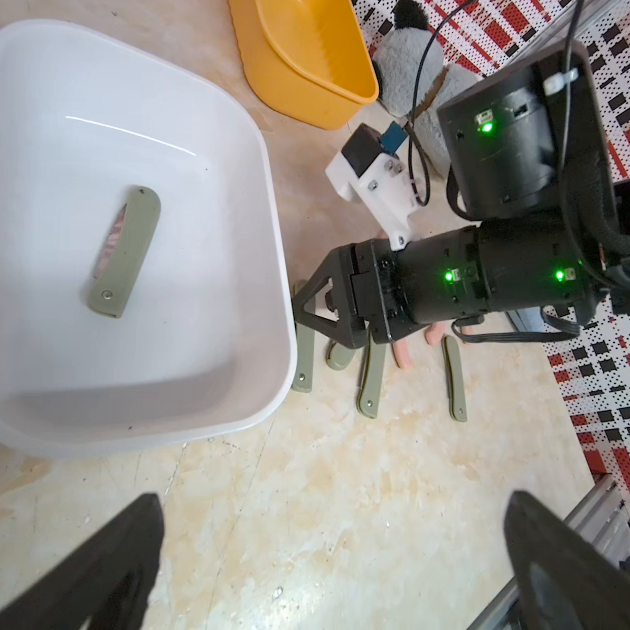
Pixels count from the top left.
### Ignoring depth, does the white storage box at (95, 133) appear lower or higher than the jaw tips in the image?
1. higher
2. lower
1

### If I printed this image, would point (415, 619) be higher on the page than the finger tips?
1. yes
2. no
2

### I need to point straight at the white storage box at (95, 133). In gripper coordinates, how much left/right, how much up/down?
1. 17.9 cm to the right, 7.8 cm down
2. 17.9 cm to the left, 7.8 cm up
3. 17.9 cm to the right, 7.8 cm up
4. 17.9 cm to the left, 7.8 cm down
2

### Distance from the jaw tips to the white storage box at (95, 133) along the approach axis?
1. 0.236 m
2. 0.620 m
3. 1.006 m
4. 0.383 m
1

